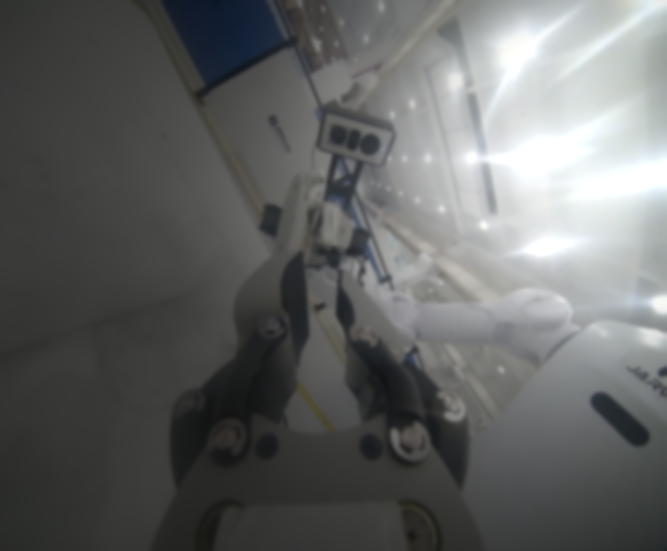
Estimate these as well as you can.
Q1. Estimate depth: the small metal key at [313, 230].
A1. roughly 0.5 feet

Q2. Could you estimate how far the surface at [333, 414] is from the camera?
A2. roughly 8.3 feet

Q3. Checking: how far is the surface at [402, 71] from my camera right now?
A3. roughly 16.0 feet

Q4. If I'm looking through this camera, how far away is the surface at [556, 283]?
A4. roughly 13.3 feet

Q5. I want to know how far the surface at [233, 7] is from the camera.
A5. roughly 7.1 feet

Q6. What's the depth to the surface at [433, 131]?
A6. roughly 16.2 feet

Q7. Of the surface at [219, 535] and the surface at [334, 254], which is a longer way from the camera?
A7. the surface at [334, 254]

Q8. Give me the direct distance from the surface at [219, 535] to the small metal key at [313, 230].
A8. roughly 0.4 feet

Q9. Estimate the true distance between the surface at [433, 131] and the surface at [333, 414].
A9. roughly 17.7 feet

